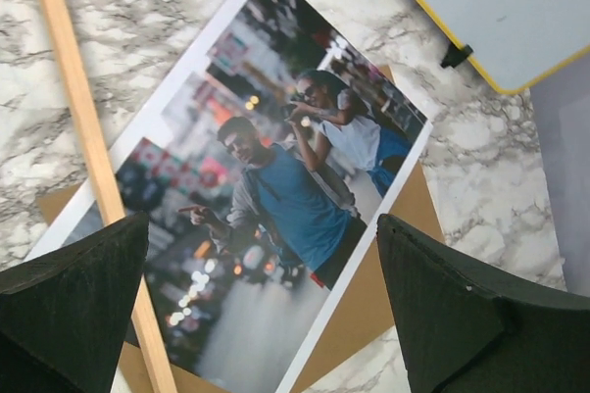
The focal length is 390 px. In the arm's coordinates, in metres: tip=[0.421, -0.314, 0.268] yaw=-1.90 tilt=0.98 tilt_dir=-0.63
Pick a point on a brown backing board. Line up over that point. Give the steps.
Brown backing board: pixel (365, 301)
Going straight down, the gripper lands at: (169, 203)
Offset right in the image ≈ 0.230 m
Offset up in the image ≈ -0.121 m
Image right, in the arm's axes = (cos(yaw), sin(yaw)) = (cos(-1.90), sin(-1.90)) = (-0.323, -0.946)
Image up, in the arm's axes = (-sin(yaw), cos(yaw)) = (0.946, -0.323)
Move = offset right · image right + offset up · image up = 0.230 · (-0.323, -0.946) + (-0.121) · (0.946, -0.323) = (-0.189, -0.178) m
New position = tip + move = (0.421, -0.314) + (-0.189, -0.178) = (0.232, -0.492) m
Length of the move = √((-0.189)² + (-0.178)²) = 0.260 m
Lined up already (within 0.02 m)? 0.260 ≥ 0.02, so no
